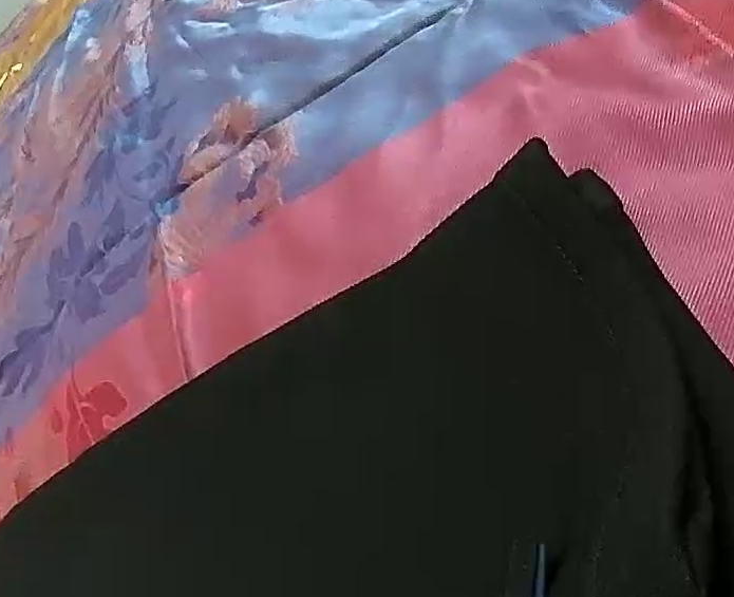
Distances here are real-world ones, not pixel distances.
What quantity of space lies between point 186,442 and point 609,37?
187 millimetres

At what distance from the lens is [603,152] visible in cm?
16.8

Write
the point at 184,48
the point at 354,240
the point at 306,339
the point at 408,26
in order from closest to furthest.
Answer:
the point at 306,339, the point at 354,240, the point at 408,26, the point at 184,48

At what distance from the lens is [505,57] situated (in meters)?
0.217

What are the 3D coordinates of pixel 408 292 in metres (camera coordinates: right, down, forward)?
(0.011, -0.002, 0.179)

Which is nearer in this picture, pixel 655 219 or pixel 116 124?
pixel 655 219

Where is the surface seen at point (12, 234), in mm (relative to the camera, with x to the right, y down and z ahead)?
(-294, -60, 471)

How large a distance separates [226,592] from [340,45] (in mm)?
231

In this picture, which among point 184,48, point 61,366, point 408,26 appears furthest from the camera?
point 184,48

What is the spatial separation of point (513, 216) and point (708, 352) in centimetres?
7.5

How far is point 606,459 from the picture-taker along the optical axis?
119 mm

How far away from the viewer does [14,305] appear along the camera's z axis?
40.3cm

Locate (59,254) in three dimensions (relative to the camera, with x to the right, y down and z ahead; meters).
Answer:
(-0.199, -0.033, 0.382)

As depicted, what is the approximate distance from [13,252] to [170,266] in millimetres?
257

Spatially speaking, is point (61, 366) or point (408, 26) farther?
point (61, 366)

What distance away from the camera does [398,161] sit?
0.725 feet

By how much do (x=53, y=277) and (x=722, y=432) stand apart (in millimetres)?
380

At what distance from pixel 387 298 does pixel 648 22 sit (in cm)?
12.4

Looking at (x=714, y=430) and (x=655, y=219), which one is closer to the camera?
(x=714, y=430)

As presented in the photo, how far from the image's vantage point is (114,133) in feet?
1.348

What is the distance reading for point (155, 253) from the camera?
29.6 centimetres

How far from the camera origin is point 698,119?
6.06 inches

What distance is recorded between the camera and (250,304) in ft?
0.757
